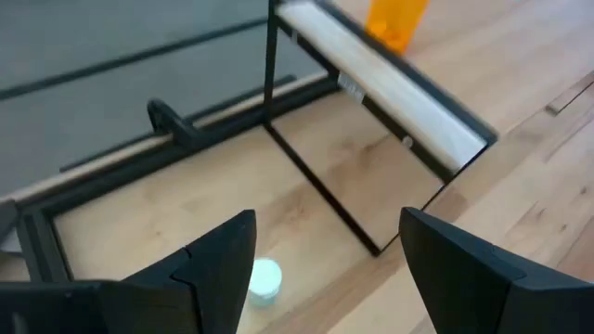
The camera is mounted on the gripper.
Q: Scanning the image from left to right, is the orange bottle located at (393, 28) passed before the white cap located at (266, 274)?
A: No.
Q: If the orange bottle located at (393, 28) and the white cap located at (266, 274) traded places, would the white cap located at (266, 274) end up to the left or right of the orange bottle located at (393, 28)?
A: Right.
